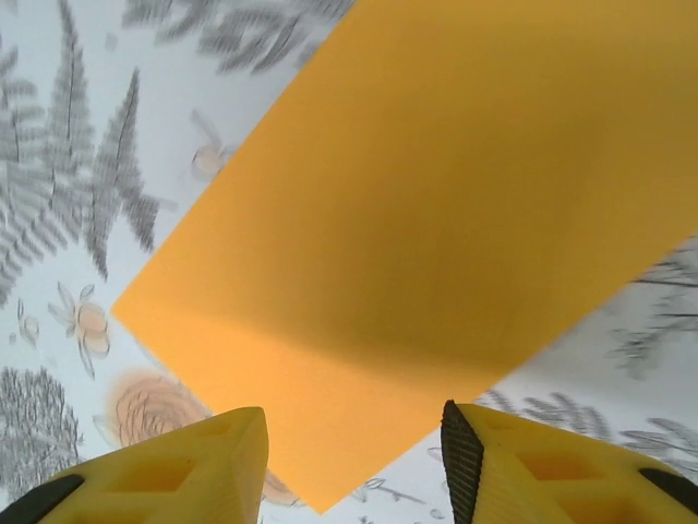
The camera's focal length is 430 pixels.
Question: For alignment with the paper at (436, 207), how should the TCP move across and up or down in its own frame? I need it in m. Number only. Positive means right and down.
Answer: 0.021, -0.038

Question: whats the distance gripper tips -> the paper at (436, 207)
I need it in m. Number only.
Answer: 0.055

